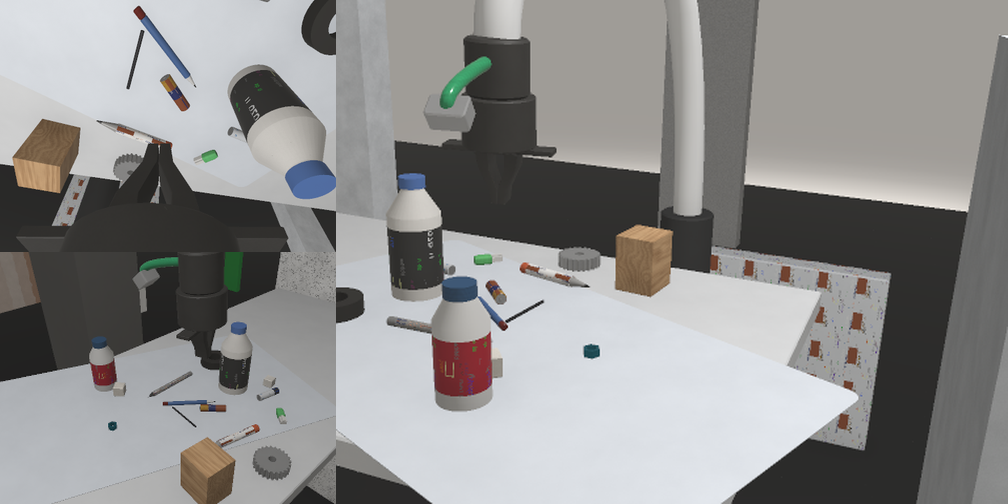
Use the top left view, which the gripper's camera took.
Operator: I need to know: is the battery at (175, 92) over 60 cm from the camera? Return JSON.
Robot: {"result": false}
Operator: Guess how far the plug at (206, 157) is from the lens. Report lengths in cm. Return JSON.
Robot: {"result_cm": 32.6}
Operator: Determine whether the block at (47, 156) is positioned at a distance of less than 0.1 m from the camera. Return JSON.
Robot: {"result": false}
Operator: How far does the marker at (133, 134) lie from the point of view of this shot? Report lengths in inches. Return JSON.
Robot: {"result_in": 11.6}
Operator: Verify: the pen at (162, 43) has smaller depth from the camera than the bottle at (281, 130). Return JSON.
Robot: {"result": false}
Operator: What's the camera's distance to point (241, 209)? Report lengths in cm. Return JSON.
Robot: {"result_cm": 207.9}
